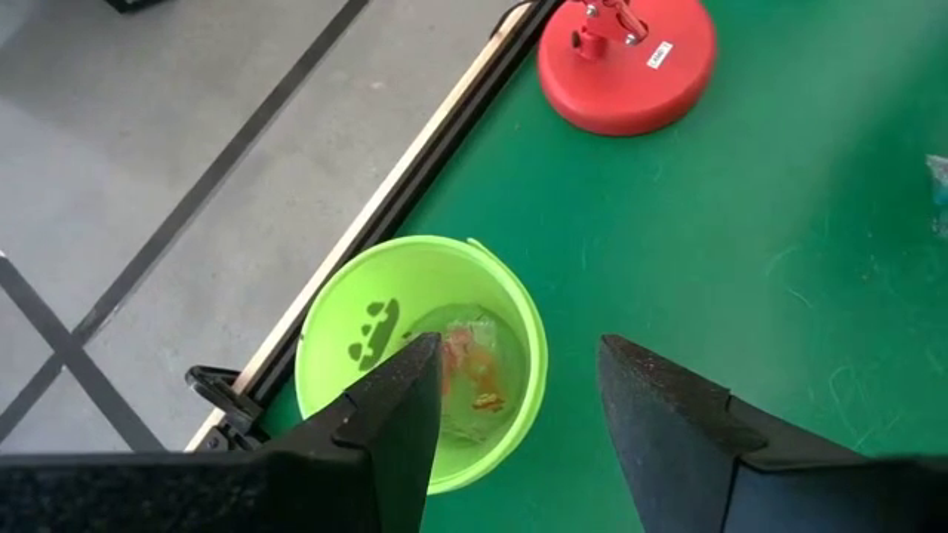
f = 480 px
Input: If a robot misplaced the lime-green cup onto the red desk lamp's location, which direction in the image fixes it, left or right?
Output: Left.
Input: Does moving the lime-green cup rightward, as the camera sees it, eat into the gap between it and the red desk lamp?
Output: Yes.
